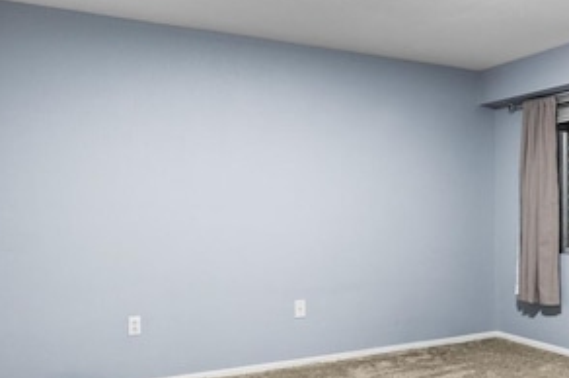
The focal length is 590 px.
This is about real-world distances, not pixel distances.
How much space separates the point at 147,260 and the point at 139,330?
461 mm

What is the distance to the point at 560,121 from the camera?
477 cm

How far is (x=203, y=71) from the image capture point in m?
4.20

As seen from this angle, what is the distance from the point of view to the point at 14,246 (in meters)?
3.65

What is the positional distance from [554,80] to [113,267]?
352 cm

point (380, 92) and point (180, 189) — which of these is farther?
point (380, 92)

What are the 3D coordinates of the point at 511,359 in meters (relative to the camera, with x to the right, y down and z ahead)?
(1.78, 1.33, 4.43)

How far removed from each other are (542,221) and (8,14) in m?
4.13

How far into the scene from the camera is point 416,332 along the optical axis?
489cm

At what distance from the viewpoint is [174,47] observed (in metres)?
4.12

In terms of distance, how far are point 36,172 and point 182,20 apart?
1.34m

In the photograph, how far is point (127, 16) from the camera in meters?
3.95

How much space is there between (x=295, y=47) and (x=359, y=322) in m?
2.21

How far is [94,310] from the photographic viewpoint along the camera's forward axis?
380cm

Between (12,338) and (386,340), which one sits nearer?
(12,338)

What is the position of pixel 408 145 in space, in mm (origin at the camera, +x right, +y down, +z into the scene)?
(1064, -368, 4961)

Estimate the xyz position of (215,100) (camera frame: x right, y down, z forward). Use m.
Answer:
(-0.47, -0.62, 4.22)

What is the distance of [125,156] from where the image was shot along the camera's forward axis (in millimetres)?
3947

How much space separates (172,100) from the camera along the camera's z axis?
409 centimetres

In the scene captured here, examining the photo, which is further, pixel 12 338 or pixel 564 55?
pixel 564 55

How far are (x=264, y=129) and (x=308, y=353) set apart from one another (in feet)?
5.66
